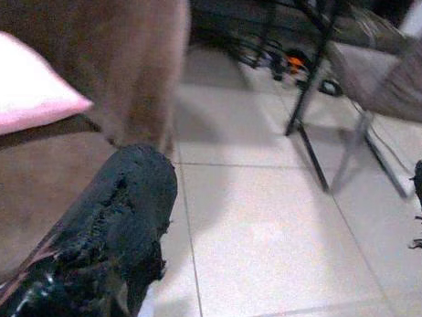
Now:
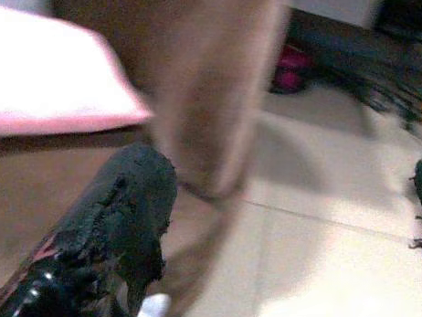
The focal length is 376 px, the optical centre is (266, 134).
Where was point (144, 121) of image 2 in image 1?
[84, 109]
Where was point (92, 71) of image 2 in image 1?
[31, 72]
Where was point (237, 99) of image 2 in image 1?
[170, 84]
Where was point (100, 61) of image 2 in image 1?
[33, 62]
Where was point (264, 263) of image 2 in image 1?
[186, 207]
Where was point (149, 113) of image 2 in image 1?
[91, 102]
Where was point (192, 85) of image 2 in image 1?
[131, 77]
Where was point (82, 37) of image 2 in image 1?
[1, 41]
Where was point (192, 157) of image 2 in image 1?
[138, 132]
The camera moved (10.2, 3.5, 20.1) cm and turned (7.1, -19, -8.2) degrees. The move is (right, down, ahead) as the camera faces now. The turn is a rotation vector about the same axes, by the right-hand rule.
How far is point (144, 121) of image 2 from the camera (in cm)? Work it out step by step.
Same point in image 1: (84, 109)
Lens distortion: small
With the camera's turn undone = (84, 109) rotated by (-7.1, 19, 8.2) degrees = (223, 141)
Disparity in x = 223 − 144 = 79 px
Pixels from centre = 223 − 266 = -43 px
Depth = (focal length × move right − pixels from centre × move ahead) / disparity = (376 × 10.2 − (-43) × 20.1) / 79 = (3835.2 − (-864.3)) / 79 = 4699.5 / 79 = 59.5 cm
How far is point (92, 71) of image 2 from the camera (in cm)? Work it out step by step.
Same point in image 1: (31, 72)
Lens distortion: small
With the camera's turn undone = (31, 72) rotated by (-7.1, 19, 8.2) degrees = (187, 104)
Disparity in x = 187 − 92 = 95 px
Pixels from centre = 187 − 266 = -79 px
Depth = (focal length × move right − pixels from centre × move ahead) / disparity = (376 × 10.2 − (-79) × 20.1) / 95 = (3835.2 − (-1587.9)) / 95 = 5423.1 / 95 = 57.1 cm
